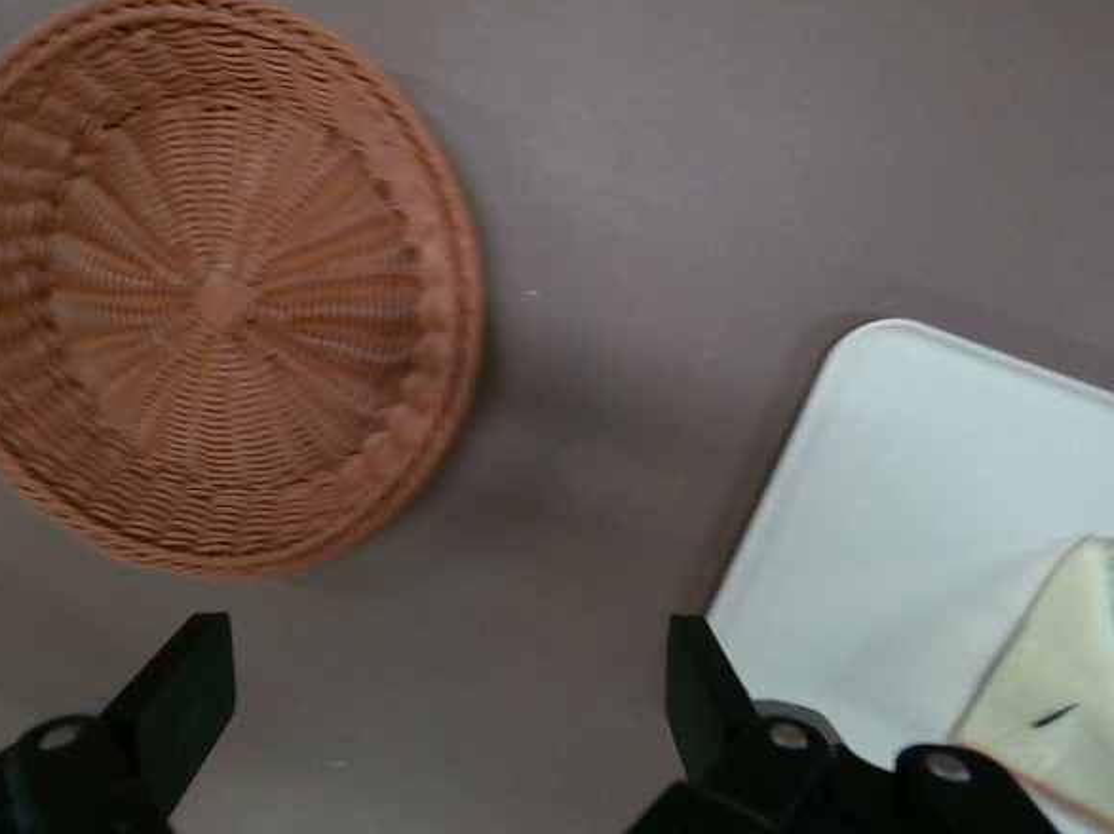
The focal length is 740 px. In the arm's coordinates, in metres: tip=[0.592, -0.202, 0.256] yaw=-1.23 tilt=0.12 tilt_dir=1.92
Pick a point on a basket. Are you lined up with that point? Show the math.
Basket: pixel (198, 259)
Spot straight below the gripper: (539, 407)
Error right in the image ~ -0.186 m
Error up in the image ~ 0.083 m
Image right, in the arm's axes = (cos(yaw), sin(yaw)) = (cos(-1.23), sin(-1.23)) = (0.334, -0.942)
Image up, in the arm's axes = (-sin(yaw), cos(yaw)) = (0.942, 0.334)
Move = error right * image right + error up * image up = -0.186 * (0.334, -0.942) + 0.083 * (0.942, 0.334) = (0.016, 0.203) m
Goal = tip + move = (0.592, -0.202) + (0.016, 0.203) = (0.608, 0.001) m
Length of the move = sqrt(0.016**2 + 0.203**2) = 0.204 m
Lined up (within 0.02 m)? 0.204 >= 0.02, so no
